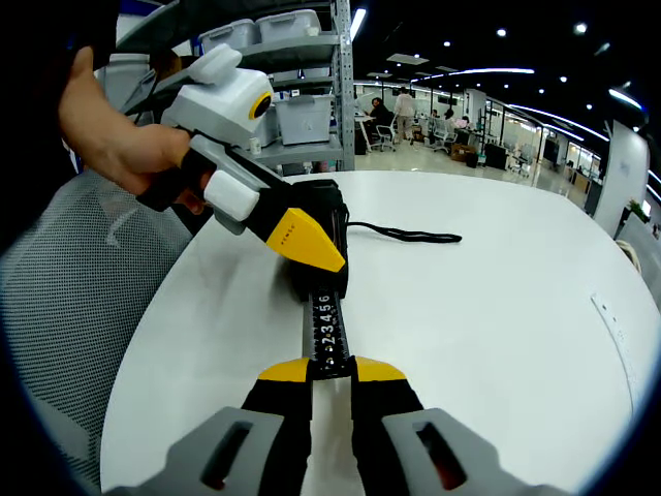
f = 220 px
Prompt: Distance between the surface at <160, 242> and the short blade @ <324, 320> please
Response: 11.1 inches

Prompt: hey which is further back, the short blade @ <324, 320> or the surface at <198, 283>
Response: the surface at <198, 283>

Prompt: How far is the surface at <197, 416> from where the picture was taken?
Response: 3.9 inches

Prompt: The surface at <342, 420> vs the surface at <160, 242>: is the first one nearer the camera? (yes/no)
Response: yes

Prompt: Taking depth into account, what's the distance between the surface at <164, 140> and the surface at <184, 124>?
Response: 0.8 inches

